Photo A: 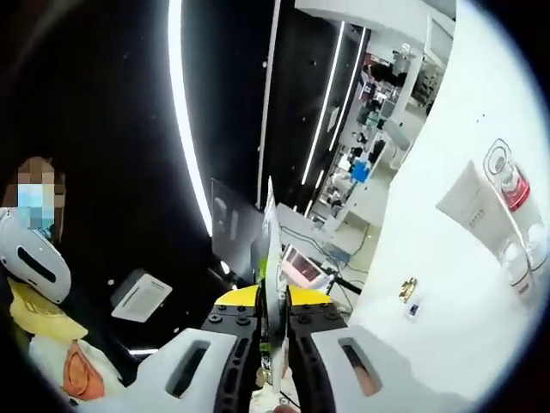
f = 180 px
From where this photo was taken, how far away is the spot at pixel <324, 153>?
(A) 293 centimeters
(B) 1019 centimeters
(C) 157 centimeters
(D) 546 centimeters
(D)
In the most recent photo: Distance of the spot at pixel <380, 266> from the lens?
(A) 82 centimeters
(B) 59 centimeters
(B)
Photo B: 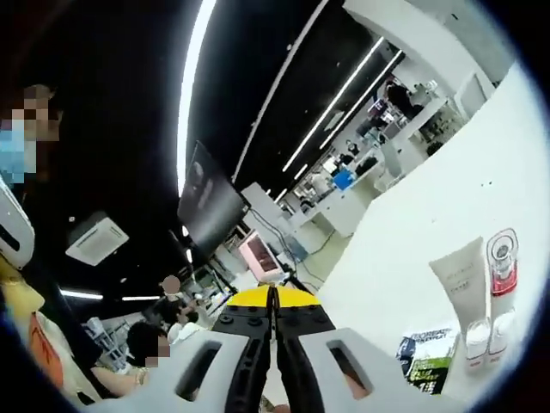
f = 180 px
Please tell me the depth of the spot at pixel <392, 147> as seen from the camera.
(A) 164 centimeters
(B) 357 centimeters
(A)
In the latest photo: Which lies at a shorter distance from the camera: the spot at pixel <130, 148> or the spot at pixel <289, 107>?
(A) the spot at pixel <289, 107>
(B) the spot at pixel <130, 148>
(B)
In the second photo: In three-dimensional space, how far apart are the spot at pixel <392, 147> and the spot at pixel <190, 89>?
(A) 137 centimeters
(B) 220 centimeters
(B)
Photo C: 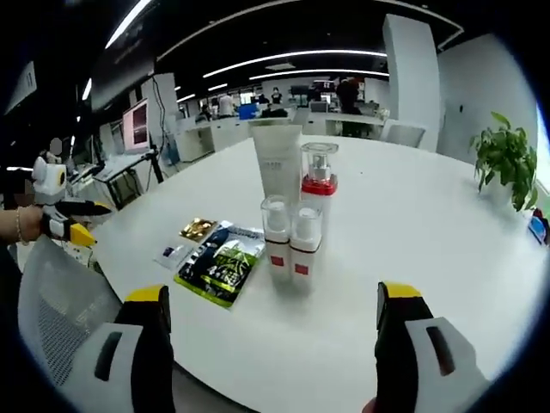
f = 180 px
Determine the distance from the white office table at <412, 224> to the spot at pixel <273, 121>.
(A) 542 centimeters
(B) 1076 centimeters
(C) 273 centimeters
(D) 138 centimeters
(C)
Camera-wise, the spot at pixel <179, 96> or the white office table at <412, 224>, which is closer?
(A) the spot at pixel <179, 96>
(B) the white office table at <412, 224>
(B)
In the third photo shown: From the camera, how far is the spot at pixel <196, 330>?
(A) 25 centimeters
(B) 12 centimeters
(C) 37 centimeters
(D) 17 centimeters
(D)
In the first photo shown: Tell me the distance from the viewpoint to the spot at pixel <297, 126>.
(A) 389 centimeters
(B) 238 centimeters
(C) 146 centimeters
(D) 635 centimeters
(A)
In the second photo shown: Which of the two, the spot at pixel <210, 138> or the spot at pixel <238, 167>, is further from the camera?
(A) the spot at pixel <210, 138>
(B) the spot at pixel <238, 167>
(B)
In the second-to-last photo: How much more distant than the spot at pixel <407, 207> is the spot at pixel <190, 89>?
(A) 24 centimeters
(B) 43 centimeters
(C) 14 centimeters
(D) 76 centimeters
(D)
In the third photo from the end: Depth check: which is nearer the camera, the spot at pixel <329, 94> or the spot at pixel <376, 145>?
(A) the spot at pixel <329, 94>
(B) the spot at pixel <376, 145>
(B)
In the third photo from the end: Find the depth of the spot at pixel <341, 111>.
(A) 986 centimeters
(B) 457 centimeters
(B)
